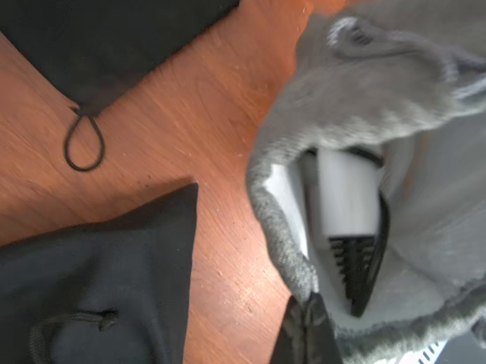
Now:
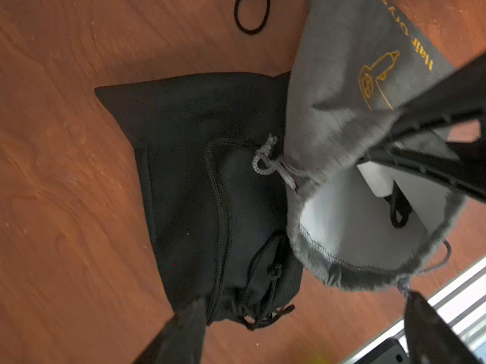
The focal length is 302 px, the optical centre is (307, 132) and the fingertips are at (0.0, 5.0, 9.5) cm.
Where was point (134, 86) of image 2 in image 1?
out of view
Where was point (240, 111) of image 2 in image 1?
[80, 274]
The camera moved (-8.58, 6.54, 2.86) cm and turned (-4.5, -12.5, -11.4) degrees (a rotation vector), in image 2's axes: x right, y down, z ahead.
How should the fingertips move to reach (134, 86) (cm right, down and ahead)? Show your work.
Match in image 1: out of view, so can't triangulate
Depth ≈ 26.2 cm
Right of the camera ≈ -15.0 cm
Down from the camera ≈ -3.7 cm
Offset = (right, down, depth) − fingertips = (-15.0, -3.7, 26.2) − (0.0, 5.0, 9.5) = (-15.0, -8.7, 16.7) cm
Between the fingers? no
